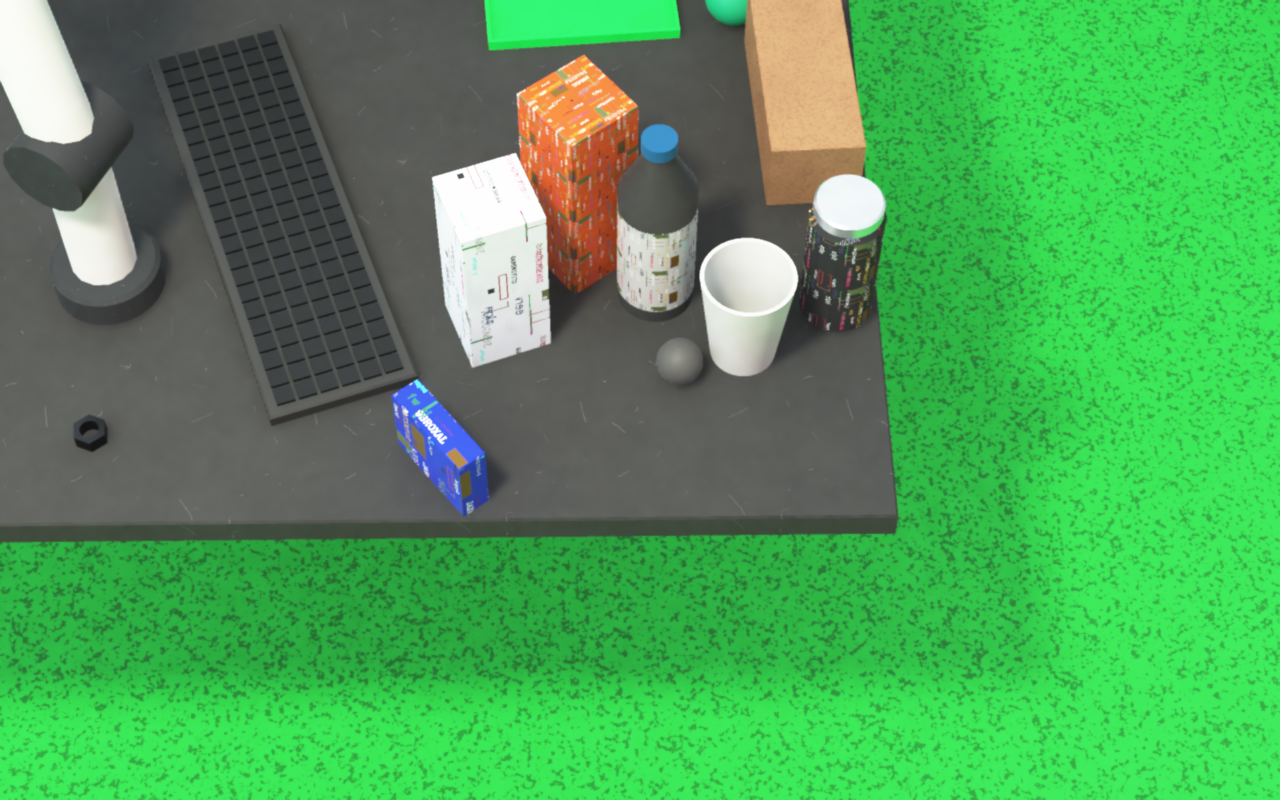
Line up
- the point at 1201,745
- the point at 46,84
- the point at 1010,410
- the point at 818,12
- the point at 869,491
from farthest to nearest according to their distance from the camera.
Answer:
the point at 1010,410 > the point at 1201,745 > the point at 818,12 > the point at 869,491 > the point at 46,84

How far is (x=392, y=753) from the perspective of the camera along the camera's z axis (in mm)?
2458

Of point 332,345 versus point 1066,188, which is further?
point 1066,188

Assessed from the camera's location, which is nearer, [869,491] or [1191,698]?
[869,491]

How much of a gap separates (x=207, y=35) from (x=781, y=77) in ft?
1.830

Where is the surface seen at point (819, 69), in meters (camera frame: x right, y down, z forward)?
(0.162, -0.298, 2.011)

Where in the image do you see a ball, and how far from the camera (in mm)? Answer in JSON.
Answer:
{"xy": [679, 361], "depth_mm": 1879}

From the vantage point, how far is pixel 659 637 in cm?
254.2

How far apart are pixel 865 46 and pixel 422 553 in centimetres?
98.3

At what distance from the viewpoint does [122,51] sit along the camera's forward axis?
211.6 cm

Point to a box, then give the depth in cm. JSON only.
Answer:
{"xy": [493, 259], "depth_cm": 180.5}

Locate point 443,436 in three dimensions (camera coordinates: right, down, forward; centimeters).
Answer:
(-15.8, 2.9, 178.9)

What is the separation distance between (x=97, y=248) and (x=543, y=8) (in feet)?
1.703

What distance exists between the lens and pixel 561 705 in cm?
249.3

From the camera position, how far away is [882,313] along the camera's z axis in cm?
280.2

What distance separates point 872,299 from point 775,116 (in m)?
0.190

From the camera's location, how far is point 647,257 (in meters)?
1.871

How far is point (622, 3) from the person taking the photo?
84.82 inches

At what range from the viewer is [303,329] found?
191.6 centimetres
